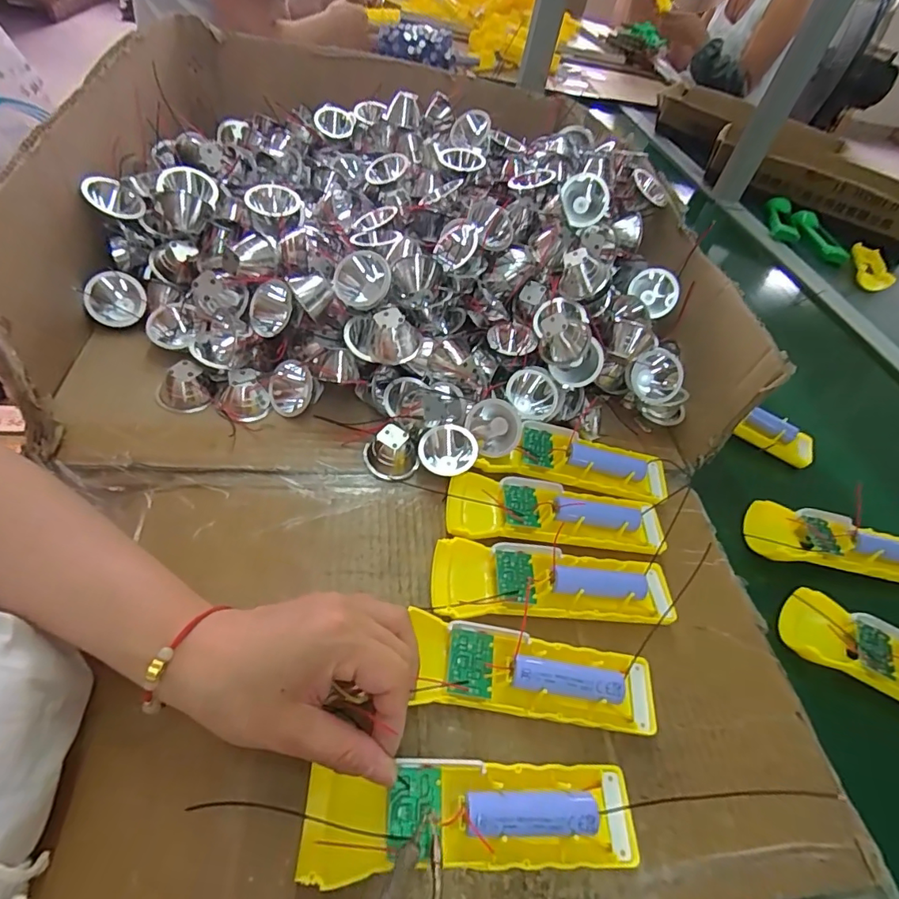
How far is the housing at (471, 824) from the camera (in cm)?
23.6
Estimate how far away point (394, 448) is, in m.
0.358
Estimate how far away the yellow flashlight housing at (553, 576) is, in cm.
32.2
